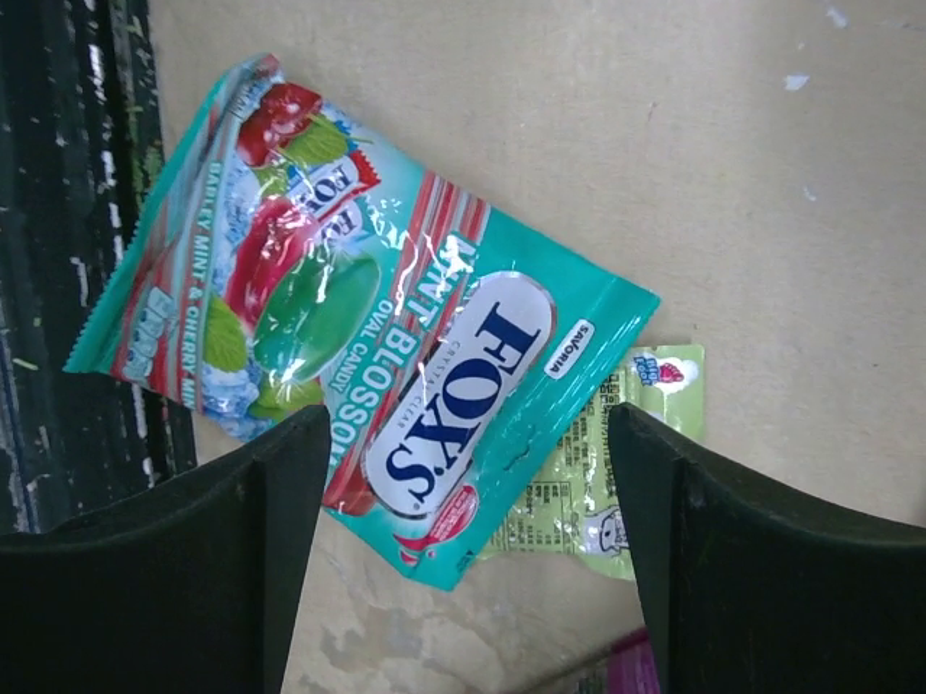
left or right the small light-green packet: Right.
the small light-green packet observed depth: 0.211 meters.
